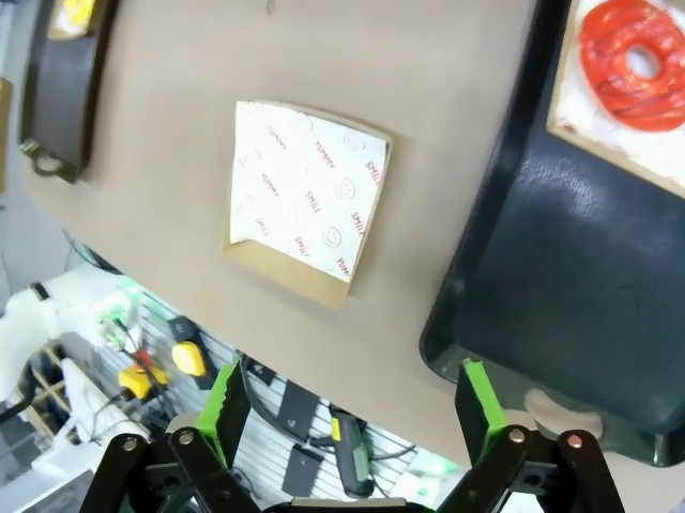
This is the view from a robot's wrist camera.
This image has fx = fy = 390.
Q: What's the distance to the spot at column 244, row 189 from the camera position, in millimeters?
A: 331 mm.
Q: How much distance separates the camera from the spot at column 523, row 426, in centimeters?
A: 9.0 cm.
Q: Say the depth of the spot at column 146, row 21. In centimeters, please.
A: 35.3 cm.
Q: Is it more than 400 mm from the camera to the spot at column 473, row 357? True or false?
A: False.
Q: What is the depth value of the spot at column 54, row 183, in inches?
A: 20.4 in.
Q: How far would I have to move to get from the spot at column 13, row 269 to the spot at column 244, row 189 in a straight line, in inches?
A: 159.0 in.
